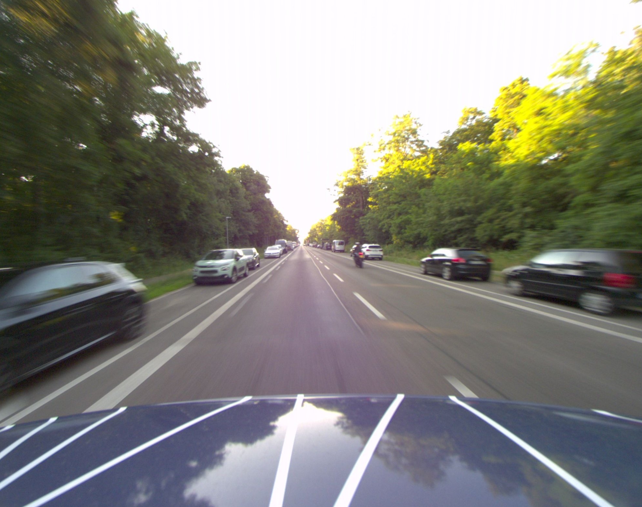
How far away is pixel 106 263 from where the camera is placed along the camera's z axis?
14080mm

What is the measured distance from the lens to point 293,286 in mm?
11850

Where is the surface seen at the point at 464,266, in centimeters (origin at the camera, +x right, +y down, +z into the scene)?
(569, 51, 1228)

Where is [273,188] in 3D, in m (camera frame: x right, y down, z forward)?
(-12.91, -17.57, 78.22)

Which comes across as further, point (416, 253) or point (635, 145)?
point (416, 253)

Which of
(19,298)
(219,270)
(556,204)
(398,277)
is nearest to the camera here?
(19,298)

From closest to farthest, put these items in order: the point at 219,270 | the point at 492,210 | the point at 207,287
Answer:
1. the point at 219,270
2. the point at 207,287
3. the point at 492,210

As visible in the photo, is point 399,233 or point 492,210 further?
point 399,233

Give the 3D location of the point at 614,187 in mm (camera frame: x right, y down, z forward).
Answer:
(13153, -2994, 14248)

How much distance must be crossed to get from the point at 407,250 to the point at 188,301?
104 ft

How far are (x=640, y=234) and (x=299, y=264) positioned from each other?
712 inches

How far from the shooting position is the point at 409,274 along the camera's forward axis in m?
16.7

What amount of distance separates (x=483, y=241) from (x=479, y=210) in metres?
2.33

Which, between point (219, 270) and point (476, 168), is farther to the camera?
point (476, 168)

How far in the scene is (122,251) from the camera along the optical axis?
15.8 m

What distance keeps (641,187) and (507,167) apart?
9.61 m

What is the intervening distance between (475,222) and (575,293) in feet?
58.6

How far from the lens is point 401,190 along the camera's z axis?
35.5 m

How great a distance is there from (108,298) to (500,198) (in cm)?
2548

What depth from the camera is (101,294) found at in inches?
187

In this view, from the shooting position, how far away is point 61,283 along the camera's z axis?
12.3ft

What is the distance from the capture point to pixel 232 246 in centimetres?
4100

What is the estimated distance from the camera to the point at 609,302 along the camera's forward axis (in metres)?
6.53
